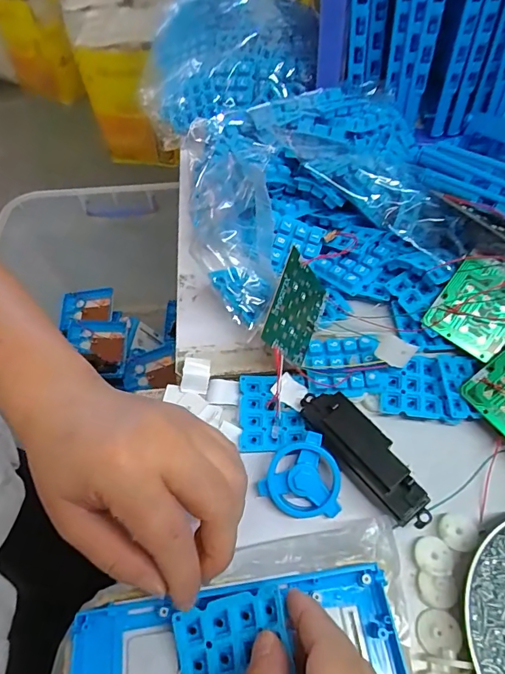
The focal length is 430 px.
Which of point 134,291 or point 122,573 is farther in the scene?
point 134,291

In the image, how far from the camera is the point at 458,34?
1.351ft

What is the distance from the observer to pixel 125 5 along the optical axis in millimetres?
1343

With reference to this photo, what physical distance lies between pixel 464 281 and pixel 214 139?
257 millimetres

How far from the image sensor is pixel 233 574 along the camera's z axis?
24.0 cm

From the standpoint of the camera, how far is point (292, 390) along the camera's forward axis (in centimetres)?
33.4

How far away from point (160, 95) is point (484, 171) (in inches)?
14.25

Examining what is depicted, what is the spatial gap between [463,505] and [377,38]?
0.445 meters

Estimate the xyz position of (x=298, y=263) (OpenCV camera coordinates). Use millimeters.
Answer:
(34, -54, 313)

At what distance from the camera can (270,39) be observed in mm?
508

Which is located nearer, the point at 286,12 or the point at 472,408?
the point at 472,408

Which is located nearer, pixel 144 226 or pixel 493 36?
pixel 493 36

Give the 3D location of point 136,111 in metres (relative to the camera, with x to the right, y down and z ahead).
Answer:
(-0.364, -0.707, 1.353)

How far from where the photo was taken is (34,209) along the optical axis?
114.5 centimetres

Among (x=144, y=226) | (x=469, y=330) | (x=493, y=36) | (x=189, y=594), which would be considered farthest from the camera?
(x=144, y=226)

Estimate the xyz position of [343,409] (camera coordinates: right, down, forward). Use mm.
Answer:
(64, 51, 305)

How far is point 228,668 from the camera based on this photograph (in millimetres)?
207

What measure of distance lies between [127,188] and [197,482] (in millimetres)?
879

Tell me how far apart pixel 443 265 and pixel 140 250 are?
958 mm

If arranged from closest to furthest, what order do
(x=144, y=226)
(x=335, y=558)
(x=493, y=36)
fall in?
(x=335, y=558) → (x=493, y=36) → (x=144, y=226)

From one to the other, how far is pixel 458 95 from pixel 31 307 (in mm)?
477

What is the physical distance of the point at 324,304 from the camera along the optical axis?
0.357 m

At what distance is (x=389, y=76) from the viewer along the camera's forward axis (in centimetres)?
45.1
